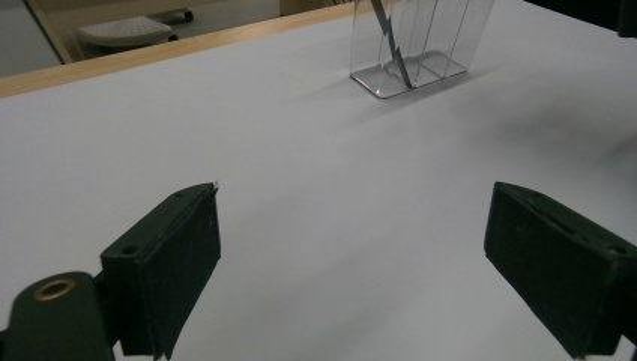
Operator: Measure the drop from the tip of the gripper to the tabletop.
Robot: ~8.7 cm
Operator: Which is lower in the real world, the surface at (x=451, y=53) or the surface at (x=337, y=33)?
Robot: the surface at (x=337, y=33)
